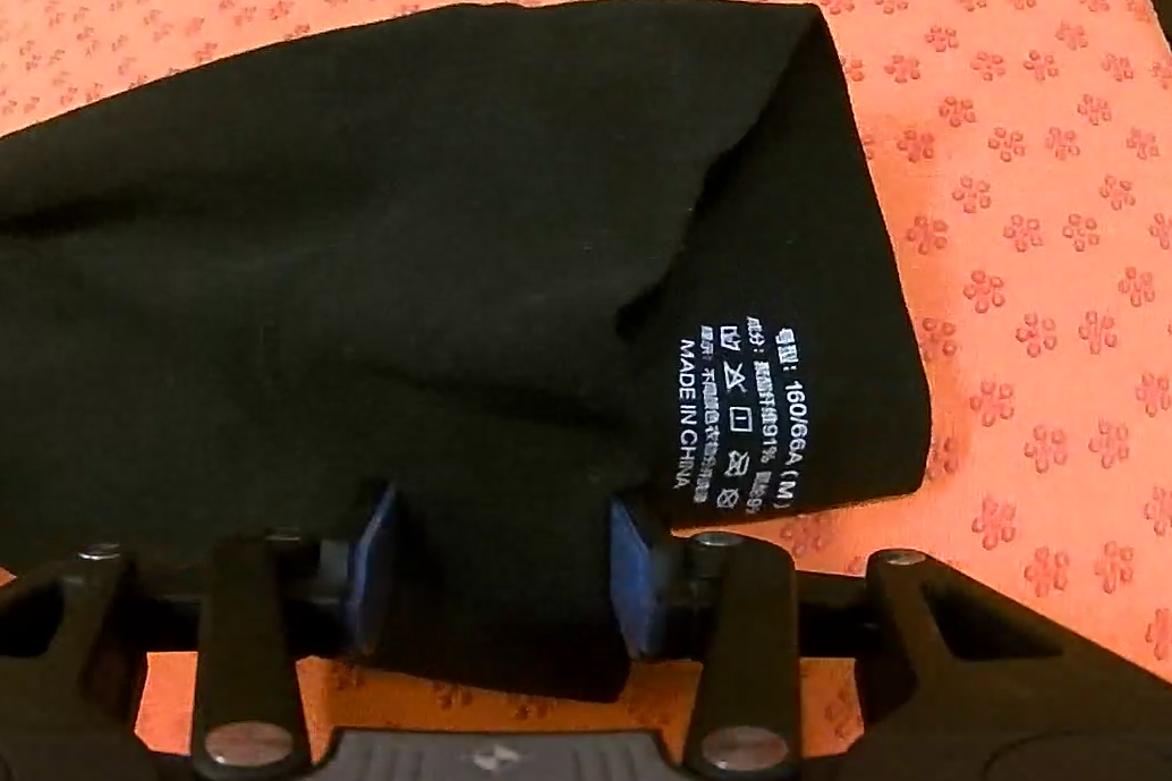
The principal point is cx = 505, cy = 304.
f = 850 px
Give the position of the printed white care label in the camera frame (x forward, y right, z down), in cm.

(16.3, 5.0, 2.0)

